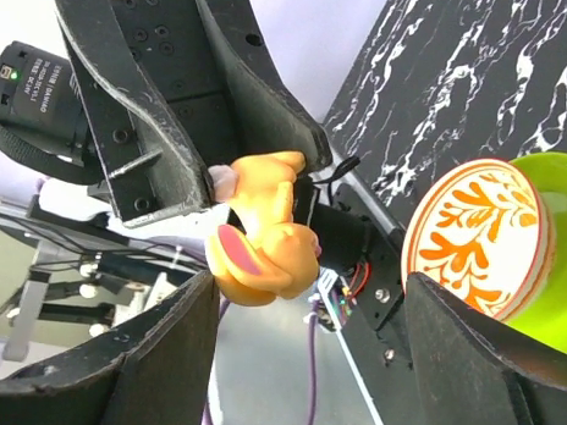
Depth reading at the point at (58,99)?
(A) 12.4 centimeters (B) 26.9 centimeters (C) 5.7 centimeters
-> (B) 26.9 centimeters
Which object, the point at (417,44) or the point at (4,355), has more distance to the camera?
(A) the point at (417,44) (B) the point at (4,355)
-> (B) the point at (4,355)
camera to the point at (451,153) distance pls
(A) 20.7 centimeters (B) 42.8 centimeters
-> (B) 42.8 centimeters
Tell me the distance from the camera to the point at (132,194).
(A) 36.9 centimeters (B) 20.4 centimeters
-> (B) 20.4 centimeters
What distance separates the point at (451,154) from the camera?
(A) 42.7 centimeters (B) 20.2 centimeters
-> (A) 42.7 centimeters
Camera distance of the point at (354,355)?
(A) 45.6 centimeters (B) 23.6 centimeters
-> (A) 45.6 centimeters
